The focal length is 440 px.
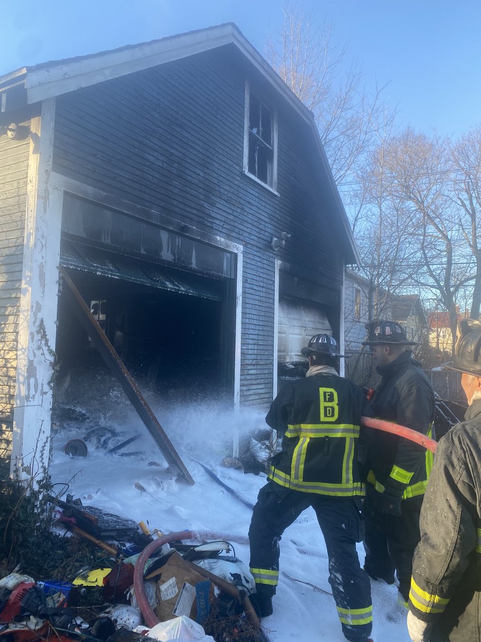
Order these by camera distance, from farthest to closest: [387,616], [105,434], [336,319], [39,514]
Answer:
[336,319] → [105,434] → [39,514] → [387,616]

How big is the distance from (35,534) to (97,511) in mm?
820

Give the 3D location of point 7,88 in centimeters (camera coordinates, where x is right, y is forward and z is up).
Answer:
(-224, 425, 223)

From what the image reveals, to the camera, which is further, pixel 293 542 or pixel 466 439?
pixel 293 542

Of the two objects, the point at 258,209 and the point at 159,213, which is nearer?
the point at 159,213

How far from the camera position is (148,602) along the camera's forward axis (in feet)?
10.0

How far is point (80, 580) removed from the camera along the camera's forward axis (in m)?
3.40

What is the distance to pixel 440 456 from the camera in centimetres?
182

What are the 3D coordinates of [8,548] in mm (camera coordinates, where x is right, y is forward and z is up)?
(-1973, 3750, -1932)

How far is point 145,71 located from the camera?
6199 millimetres

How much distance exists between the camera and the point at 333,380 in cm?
341

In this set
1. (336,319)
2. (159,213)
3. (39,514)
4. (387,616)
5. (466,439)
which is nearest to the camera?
(466,439)

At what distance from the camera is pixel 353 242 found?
11609 mm

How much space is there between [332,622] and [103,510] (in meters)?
2.62

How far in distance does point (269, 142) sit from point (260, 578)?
27.7 feet

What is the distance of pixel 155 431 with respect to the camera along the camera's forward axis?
18.5ft

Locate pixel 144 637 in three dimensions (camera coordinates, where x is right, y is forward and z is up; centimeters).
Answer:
(-57, 261, -187)

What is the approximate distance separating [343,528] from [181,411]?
18.5 ft

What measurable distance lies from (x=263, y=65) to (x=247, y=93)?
579mm

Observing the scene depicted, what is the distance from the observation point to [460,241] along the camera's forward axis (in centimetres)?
2469

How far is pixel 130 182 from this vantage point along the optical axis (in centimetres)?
572

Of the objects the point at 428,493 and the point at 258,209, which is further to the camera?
the point at 258,209

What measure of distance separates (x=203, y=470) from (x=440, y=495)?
5.07 m
